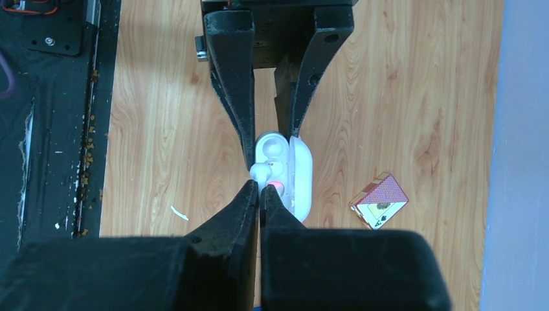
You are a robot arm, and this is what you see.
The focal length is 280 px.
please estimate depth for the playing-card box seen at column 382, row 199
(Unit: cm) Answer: approximately 48.4 centimetres
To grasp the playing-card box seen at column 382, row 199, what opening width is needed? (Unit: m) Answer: approximately 0.094 metres
